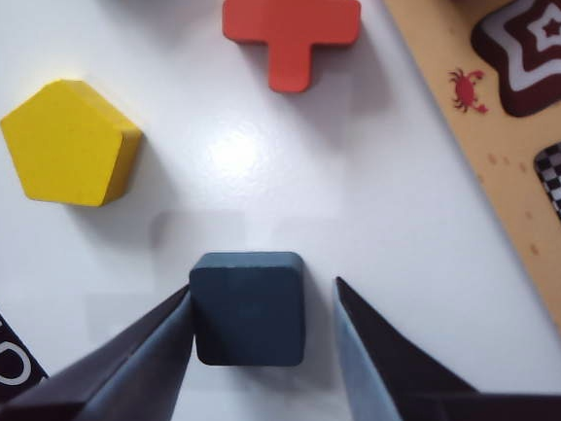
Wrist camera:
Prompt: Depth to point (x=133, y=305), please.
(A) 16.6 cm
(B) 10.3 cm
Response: (A) 16.6 cm

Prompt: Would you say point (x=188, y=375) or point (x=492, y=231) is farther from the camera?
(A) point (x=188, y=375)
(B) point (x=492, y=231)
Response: (A) point (x=188, y=375)

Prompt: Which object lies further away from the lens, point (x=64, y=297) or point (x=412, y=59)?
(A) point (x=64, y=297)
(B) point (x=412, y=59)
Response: (A) point (x=64, y=297)

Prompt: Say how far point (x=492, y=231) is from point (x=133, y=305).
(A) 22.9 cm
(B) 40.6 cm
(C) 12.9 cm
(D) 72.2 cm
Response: (C) 12.9 cm

